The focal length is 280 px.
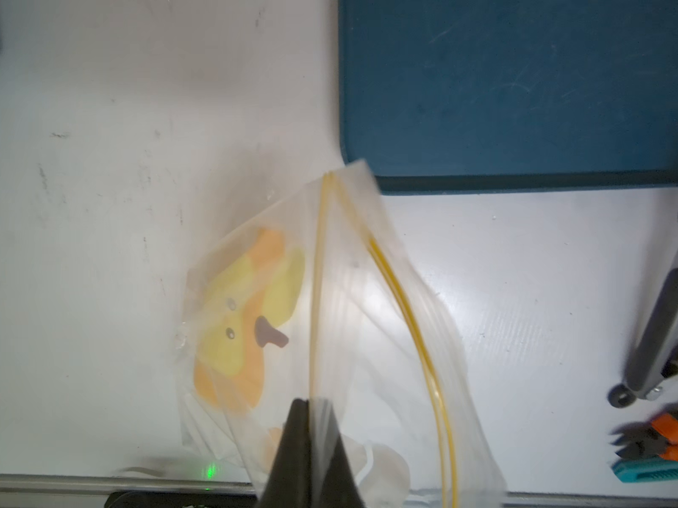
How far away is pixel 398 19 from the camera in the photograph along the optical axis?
170mm

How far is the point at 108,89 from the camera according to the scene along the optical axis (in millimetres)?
166

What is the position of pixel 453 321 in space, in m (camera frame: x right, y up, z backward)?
(0.094, -0.053, -0.249)

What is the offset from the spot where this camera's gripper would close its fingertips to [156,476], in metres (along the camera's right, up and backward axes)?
(-0.182, -0.168, -0.185)

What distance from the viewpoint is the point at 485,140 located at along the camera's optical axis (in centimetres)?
19.8

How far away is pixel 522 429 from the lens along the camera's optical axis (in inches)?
11.82

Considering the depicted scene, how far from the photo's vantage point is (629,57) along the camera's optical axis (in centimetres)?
19.1

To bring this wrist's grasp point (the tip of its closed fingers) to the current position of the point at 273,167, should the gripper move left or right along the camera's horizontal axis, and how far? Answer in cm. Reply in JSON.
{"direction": "left", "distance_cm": 3.6}

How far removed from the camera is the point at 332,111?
185mm

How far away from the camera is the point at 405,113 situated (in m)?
0.187

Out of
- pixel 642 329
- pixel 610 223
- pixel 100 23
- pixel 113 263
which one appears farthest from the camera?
pixel 642 329

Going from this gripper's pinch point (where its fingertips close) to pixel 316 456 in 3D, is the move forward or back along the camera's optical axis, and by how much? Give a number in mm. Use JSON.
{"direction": "back", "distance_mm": 23}

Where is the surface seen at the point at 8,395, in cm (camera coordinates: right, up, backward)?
(-30.6, -12.3, -23.3)

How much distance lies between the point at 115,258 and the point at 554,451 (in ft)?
1.469

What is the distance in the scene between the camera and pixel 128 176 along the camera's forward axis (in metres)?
0.184

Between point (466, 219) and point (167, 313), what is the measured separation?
0.804 feet

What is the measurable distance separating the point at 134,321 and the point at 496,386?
0.326 metres

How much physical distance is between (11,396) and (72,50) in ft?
0.948

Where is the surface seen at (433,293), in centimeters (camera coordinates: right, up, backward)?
(7.4, -3.0, -23.8)

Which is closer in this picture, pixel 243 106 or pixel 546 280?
pixel 243 106

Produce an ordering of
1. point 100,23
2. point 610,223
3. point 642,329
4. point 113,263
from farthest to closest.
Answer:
point 642,329 > point 610,223 > point 113,263 > point 100,23

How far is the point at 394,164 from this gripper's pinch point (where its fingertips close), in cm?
15.5

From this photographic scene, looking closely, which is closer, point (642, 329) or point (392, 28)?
point (392, 28)

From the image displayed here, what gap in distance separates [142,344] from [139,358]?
1.4 cm

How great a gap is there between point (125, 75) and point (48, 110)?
5.7cm

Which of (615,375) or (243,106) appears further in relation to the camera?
(615,375)

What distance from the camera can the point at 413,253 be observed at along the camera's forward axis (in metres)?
0.224
